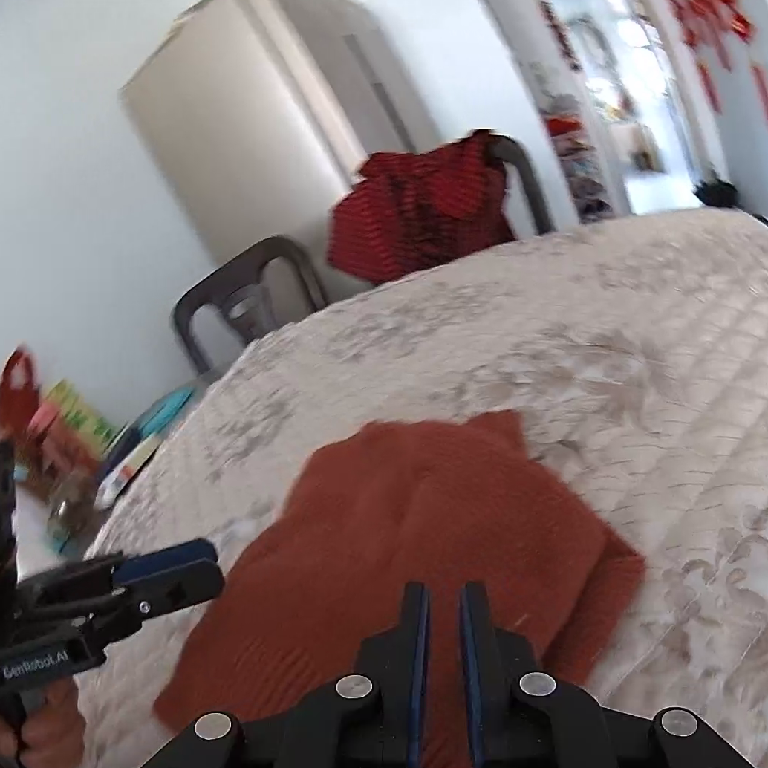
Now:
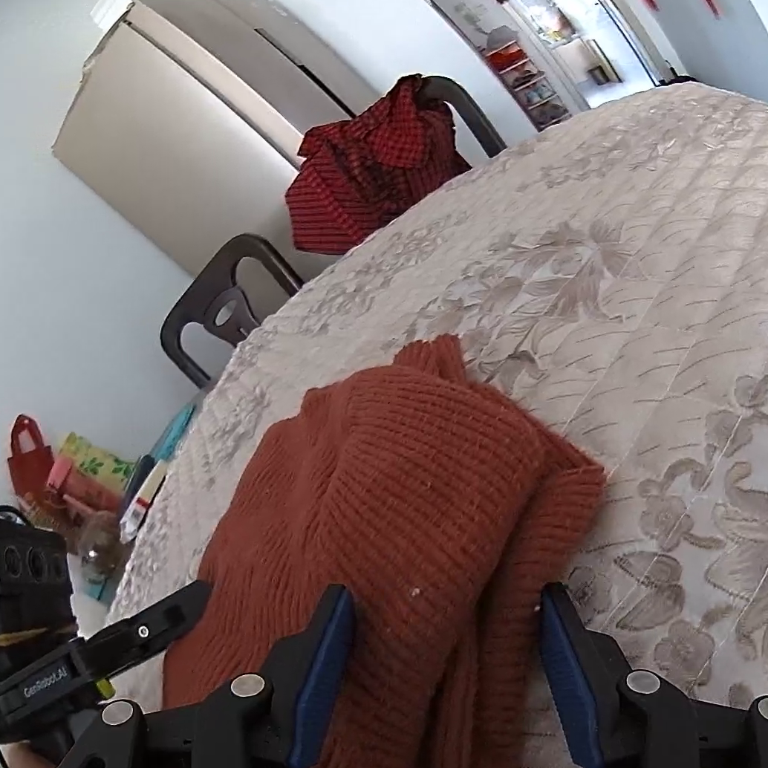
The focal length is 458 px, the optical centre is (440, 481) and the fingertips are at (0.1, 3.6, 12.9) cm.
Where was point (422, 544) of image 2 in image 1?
[509, 593]
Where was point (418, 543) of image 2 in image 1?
[506, 591]
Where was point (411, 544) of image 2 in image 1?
[499, 591]
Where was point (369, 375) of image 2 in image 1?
[444, 430]
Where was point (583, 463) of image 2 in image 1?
[625, 549]
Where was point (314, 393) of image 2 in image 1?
[375, 426]
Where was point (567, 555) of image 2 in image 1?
[611, 616]
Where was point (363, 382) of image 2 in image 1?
[438, 435]
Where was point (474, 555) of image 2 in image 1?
[552, 609]
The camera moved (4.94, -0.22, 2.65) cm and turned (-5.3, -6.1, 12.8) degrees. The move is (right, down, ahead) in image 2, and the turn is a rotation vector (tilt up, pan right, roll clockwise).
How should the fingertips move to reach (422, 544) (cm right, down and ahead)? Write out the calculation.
Match in image 1: (509, 593)
Lens distortion: small
Corrected for the turn = (509, 593) rotated by (5.3, 6.1, -12.8) degrees = (577, 528)
Disparity in x = 577 - 422 = 155 px
Pixels from centre = 577 - 440 = 137 px
Depth = (focal length * move right - pixels from centre * move ahead) / disparity = (458 * 4.94 - 137 * 2.65) / 155 = (2262.52 - 363.05) / 155 = 1899.47 / 155 = 12.3 cm
Right of the camera = (x - centre x) * depth / focal length = (422 - 440) * 12.3 / 458 = -0.5 cm
Down from the camera = (y - centre y) * depth / focal length = (544 - 481) * 12.3 / 458 = 1.7 cm
From the fingertips = (right, down, depth) - fingertips = (-0.5, 1.7, 12.3) - (0.1, 3.6, 12.9) = (-0.6, -1.9, -0.6) cm
If I closed now, would that point be between the fingertips? no
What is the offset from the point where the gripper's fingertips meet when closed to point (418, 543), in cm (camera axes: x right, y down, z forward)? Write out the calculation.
Match in image 1: (506, 591)
Lens distortion: small
Corrected for the turn = (506, 591) rotated by (5.3, 6.1, -12.8) degrees = (573, 527)
Disparity in x = 573 - 418 = 155 px
Pixels from centre = 573 - 440 = 133 px
Depth = (focal length * move right - pixels from centre * move ahead) / disparity = (458 * 4.94 - 133 * 2.65) / 155 = (2262.52 - 352.45) / 155 = 1910.07 / 155 = 12.3 cm
Right of the camera = (x - centre x) * depth / focal length = (418 - 440) * 12.3 / 458 = -0.6 cm
Down from the camera = (y - centre y) * depth / focal length = (543 - 481) * 12.3 / 458 = 1.7 cm
From the fingertips = (right, down, depth) - fingertips = (-0.6, 1.7, 12.3) - (0.1, 3.6, 12.9) = (-0.7, -1.9, -0.6) cm
If I closed now, would that point be between the fingertips? no
